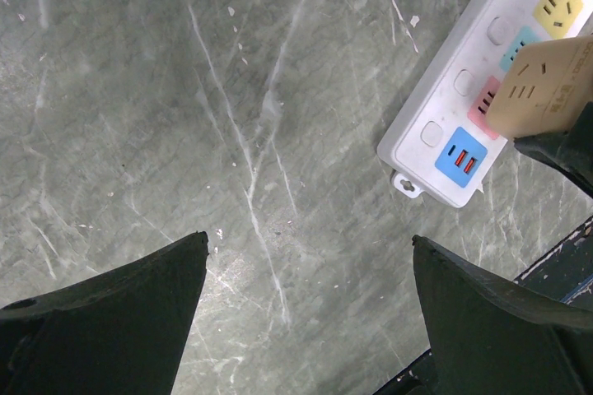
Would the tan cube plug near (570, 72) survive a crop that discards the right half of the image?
No.
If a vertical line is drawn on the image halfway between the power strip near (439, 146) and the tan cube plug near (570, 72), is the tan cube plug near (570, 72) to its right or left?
Right.
